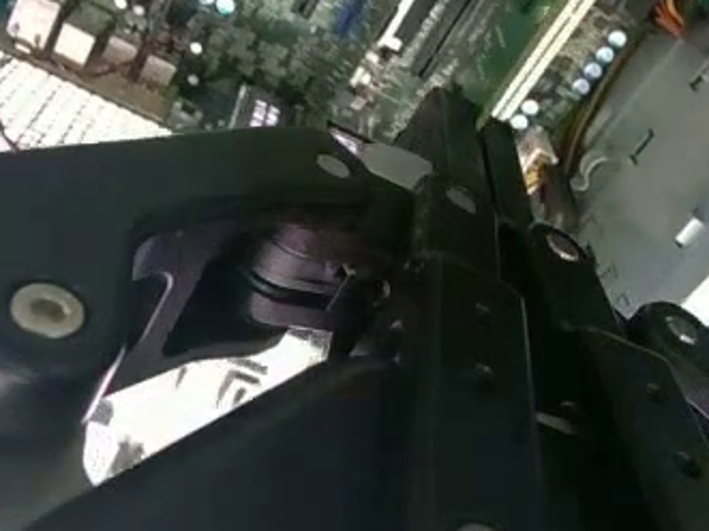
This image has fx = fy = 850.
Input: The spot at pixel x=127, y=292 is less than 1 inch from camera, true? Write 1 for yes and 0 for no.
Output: 0
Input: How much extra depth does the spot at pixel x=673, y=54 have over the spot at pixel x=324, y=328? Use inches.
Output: It's 9.1 inches deeper.
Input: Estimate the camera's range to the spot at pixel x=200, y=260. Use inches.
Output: About 4.0 inches from the camera.
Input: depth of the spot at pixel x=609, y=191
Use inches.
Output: Somewhere near 13.9 inches.
